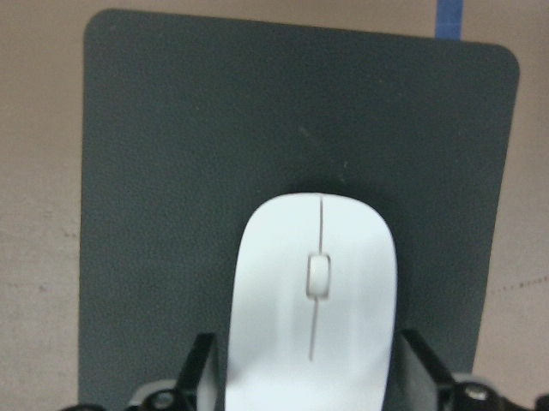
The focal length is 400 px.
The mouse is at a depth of 0.134 meters.
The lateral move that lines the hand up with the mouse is 0.001 meters right.
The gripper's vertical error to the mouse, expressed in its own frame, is 0.032 meters up.
